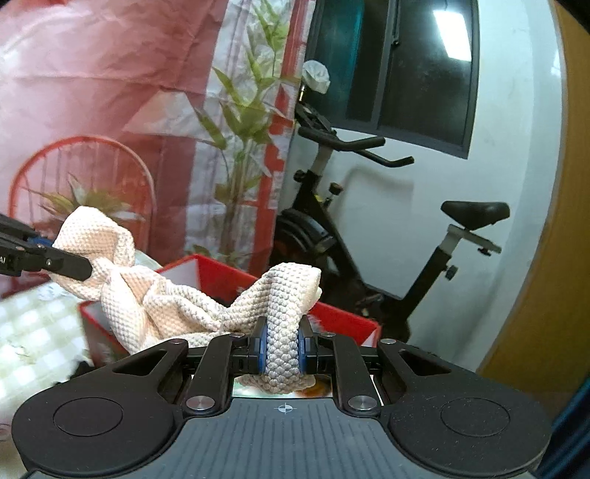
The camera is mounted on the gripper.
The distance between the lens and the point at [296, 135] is 118.4 centimetres.
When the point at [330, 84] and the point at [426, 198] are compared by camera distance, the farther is the point at [330, 84].
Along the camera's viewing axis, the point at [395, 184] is 111.5 centimetres out.
